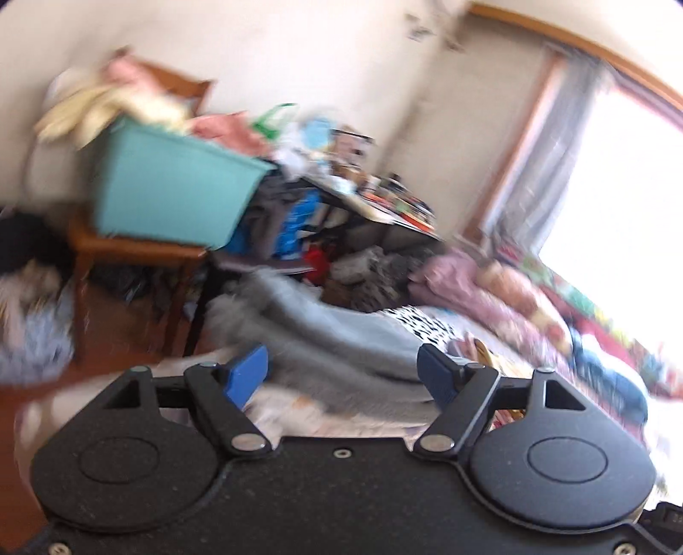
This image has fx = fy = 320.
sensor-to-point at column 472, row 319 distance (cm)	131
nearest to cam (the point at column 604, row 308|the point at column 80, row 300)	point at column 80, row 300
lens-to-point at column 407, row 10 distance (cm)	137
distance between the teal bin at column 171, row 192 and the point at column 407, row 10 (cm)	173
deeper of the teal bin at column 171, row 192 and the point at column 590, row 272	point at column 590, row 272
